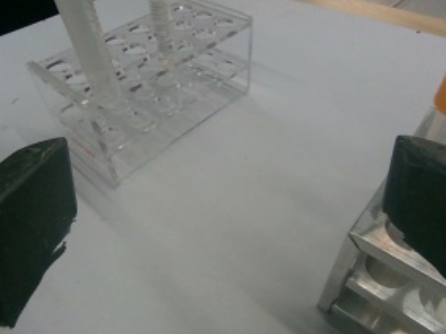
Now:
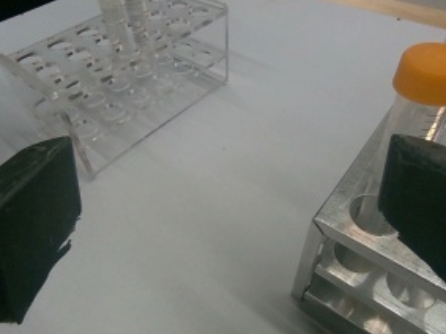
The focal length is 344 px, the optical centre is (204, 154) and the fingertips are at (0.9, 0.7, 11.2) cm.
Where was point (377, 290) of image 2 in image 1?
[409, 305]
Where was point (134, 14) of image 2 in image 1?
[160, 24]
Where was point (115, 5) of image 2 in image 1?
[143, 15]
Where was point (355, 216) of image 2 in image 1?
[388, 231]
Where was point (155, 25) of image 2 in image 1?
[180, 35]
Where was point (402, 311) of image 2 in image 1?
[435, 326]
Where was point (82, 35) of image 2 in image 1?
[109, 43]
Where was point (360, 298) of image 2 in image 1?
[389, 312]
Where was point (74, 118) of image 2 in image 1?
[101, 126]
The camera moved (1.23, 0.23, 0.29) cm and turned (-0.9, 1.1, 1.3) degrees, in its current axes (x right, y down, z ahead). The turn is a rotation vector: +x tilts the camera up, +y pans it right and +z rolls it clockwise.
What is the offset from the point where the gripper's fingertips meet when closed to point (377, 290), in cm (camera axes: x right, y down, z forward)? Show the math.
Same point in image 1: (409, 305)
Lens distortion: small
With the camera's turn undone = (409, 305) rotated by (0.9, -1.1, -1.3) degrees = (402, 292)
Parallax in x = 402 − 377 = 25 px
Pixels from centre = 402 − 204 = 198 px
Depth = (focal length × move right − pixels from centre × move ahead) / parallax = (344 × 1.23 − 198 × 0.29) / 25 = (423.12 − 57.42) / 25 = 365.7 / 25 = 14.6 cm
Right of the camera = (x − centre x) × depth / focal length = (377 − 204) × 14.6 / 344 = 7.3 cm
Down from the camera = (y − centre y) × depth / focal length = (290 − 154) × 14.6 / 344 = 5.8 cm
From the fingertips = (right, down, depth) − fingertips = (7.3, 5.8, 14.6) − (0.9, 0.7, 11.2) = (6.4, 5.1, 3.4) cm
If I closed now, would that point be between the fingertips? no
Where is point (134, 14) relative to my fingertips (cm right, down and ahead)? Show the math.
Same point in image 1: (160, 24)
Lens distortion: small
With the camera's turn undone = (160, 24) rotated by (0.9, -1.1, -1.3) degrees = (150, 19)
Parallax in x = 150 − 134 = 16 px
Pixels from centre = 150 − 204 = -54 px
Depth = (focal length × move right − pixels from centre × move ahead) / parallax = (344 × 1.23 − (-54) × 0.29) / 16 = (423.12 − (-15.66)) / 16 = 438.78 / 16 = 27.4 cm
Right of the camera = (x − centre x) × depth / focal length = (134 − 204) × 27.4 / 344 = -5.6 cm
Down from the camera = (y − centre y) × depth / focal length = (14 − 154) × 27.4 / 344 = -11.2 cm
From the fingertips = (right, down, depth) − fingertips = (-5.6, -11.2, 27.4) − (0.9, 0.7, 11.2) = (-6.5, -11.9, 16.2) cm
If I closed now, would that point be between the fingertips? no
